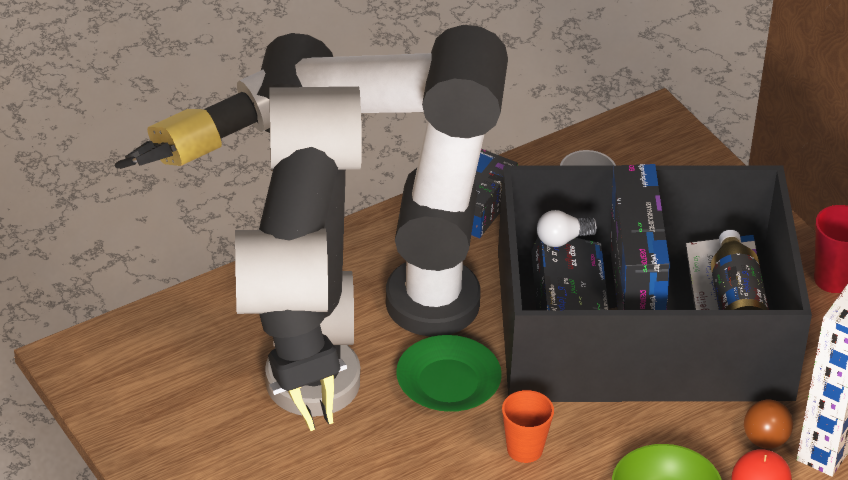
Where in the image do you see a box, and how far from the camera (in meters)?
[638,239], 3.613 meters

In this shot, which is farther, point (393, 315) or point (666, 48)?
point (666, 48)

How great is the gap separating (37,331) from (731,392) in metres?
1.702

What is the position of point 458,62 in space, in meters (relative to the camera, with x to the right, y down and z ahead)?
(0.045, -0.231, 3.444)

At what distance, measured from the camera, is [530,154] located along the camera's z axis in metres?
4.028

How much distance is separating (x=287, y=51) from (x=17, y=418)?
4.310 ft

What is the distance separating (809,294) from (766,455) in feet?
1.349

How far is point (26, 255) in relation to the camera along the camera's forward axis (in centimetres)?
506.0

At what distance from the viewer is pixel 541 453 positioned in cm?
357.9

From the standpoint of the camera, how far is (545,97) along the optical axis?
17.843 feet

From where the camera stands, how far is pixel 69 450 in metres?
4.704

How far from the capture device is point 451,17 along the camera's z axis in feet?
18.435

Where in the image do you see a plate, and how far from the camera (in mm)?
(448,373), 3686 mm

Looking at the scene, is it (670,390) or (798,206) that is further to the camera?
(798,206)

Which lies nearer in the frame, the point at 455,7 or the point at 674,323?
the point at 674,323

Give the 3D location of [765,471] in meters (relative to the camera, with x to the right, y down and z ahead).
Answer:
(0.450, 0.305, 3.481)

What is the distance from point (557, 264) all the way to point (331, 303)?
369 mm

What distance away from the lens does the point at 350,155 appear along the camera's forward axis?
315.2 cm

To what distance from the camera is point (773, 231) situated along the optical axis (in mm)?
3792
